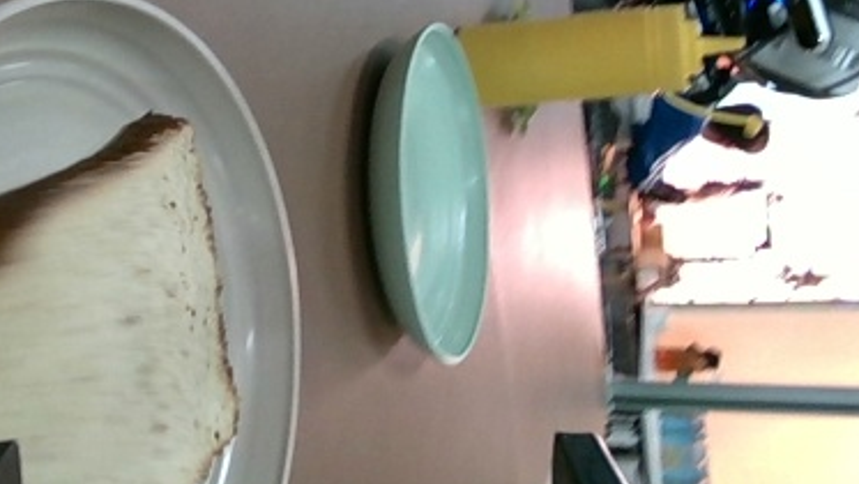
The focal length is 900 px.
Test item: indicate whether the slice seen at (81, 372) is located left or right of the gripper. left
Along the approach vector, what's the offset from the TCP to the plate seen at (275, 245)? approx. 150 mm
What forward distance along the approach axis separates the fingertips from the slice seen at (81, 372)? approx. 57 mm
Before grasping the plate seen at (275, 245), does the gripper need to go left? yes
